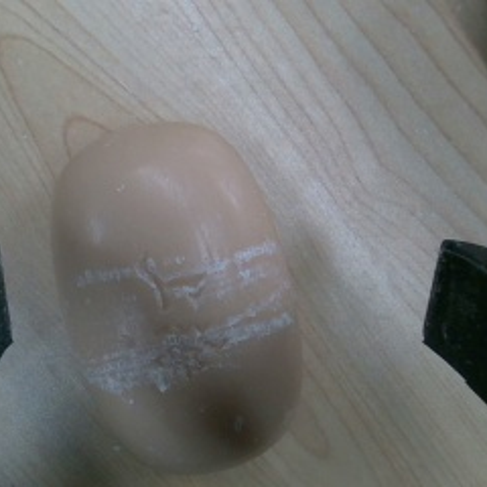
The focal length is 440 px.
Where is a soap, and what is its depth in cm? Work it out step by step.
Position in the image: (173, 279)
Opposite edges: (68, 329), (284, 264)
Span in the image = √((284 - 68)² + (329 - 264)²) = 226 px
Actual span ≈ 5.5 cm
Depth = focal length × actual span / span in the image = 440 × 5.5 / 226 = 10.7 cm
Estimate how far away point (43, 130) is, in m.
0.126
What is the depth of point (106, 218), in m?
0.102
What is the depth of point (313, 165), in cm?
12.7
